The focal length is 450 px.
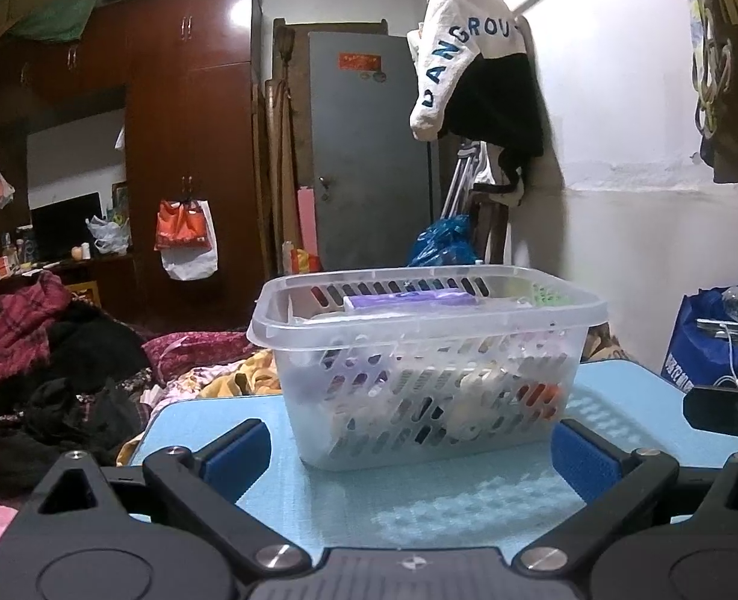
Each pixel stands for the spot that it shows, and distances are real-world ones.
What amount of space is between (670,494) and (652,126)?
43.75 inches

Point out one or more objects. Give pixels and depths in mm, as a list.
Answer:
- grey door (367, 152): 2731 mm
- blue table (470, 496): 301 mm
- purple pack (413, 300): 426 mm
- basket (431, 369): 320 mm

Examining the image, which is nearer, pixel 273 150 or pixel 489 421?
pixel 489 421

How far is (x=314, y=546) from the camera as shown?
25.9 cm

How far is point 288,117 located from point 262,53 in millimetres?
544

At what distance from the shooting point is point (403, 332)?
29.7 cm

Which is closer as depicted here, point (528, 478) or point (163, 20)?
point (528, 478)

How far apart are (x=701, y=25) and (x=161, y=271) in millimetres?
2590

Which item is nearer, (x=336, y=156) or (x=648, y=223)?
(x=648, y=223)

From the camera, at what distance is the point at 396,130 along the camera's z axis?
2734mm

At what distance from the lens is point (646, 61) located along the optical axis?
840 mm

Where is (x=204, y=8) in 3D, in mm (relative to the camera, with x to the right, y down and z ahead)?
(-992, -1688, 2080)

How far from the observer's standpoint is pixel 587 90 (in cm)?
111.1

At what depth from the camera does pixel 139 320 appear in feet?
7.963

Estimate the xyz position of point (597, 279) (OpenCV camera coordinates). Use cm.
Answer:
(66.6, -6.5, 119.5)

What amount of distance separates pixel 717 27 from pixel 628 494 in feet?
2.266

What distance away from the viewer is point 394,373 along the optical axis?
317 millimetres

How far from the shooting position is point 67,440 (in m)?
0.800
